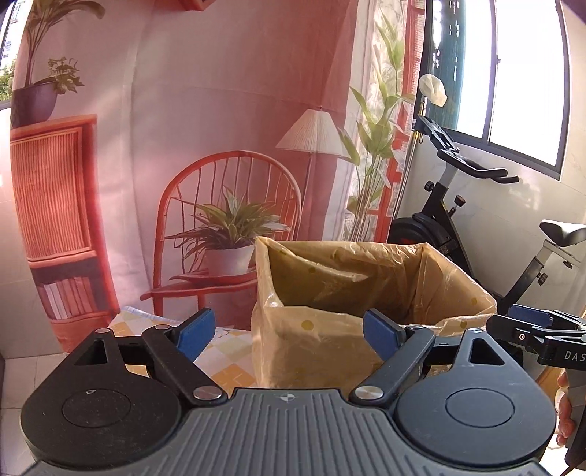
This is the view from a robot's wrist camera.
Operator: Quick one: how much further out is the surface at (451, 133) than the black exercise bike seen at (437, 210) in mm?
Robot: 176
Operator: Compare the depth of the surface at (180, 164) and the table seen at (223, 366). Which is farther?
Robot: surface at (180, 164)
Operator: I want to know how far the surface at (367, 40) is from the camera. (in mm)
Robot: 642
